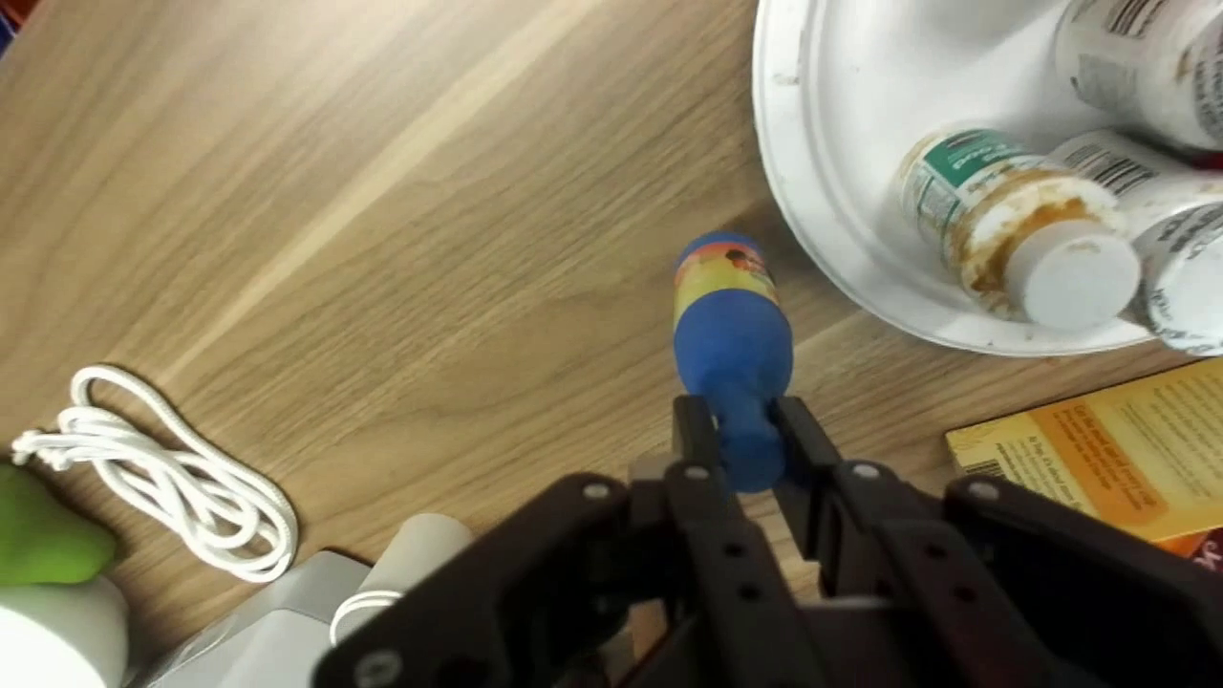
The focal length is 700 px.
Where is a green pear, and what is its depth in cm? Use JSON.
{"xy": [57, 548], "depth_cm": 37.5}
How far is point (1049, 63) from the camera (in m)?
0.23
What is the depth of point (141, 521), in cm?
39.8
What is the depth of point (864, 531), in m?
0.11
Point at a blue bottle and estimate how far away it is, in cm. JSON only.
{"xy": [732, 326], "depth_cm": 18.9}
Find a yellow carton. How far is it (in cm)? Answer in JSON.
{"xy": [1114, 450], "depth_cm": 26.0}
